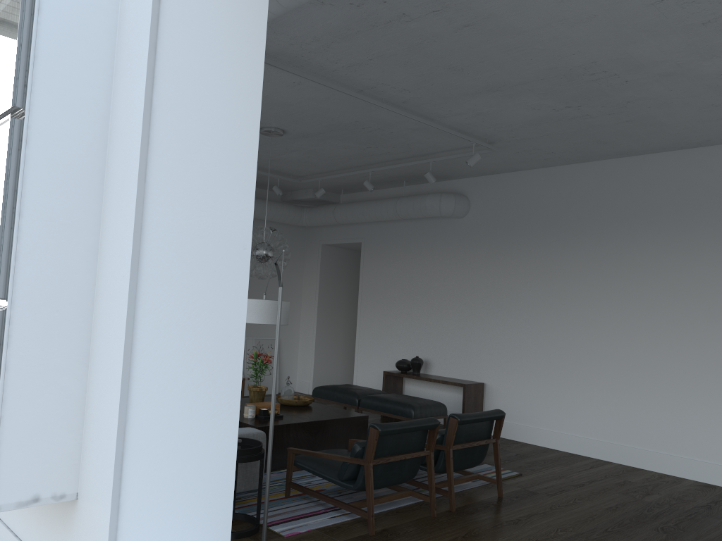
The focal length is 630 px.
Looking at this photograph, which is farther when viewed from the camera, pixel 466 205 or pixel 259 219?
pixel 259 219

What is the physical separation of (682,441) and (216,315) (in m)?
5.73

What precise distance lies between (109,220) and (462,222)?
603 centimetres

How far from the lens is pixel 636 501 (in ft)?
16.8

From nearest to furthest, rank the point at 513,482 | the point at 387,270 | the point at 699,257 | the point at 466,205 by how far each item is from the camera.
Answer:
the point at 513,482 < the point at 699,257 < the point at 466,205 < the point at 387,270

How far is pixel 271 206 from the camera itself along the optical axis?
943 cm

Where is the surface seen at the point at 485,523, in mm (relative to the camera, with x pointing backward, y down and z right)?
(-4350, 1763, 866)

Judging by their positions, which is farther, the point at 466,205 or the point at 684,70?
the point at 466,205

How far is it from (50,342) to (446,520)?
117 inches

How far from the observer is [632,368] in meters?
6.45

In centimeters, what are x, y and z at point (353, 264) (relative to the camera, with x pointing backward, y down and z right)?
(-1070, -10, -13)

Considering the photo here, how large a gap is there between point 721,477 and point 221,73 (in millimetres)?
5982

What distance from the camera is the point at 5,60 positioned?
1353 centimetres

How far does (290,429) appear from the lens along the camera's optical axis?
5.44 m

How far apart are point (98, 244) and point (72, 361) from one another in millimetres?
511

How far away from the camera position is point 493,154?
6.92 metres

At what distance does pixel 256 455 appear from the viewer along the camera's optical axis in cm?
389

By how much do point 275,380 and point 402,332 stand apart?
17.9ft

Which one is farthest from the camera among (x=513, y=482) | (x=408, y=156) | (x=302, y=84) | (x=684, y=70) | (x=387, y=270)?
(x=387, y=270)

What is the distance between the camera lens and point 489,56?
4306mm

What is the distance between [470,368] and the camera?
7.89 metres

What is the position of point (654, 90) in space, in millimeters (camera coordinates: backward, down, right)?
(-4742, -1366, 2227)
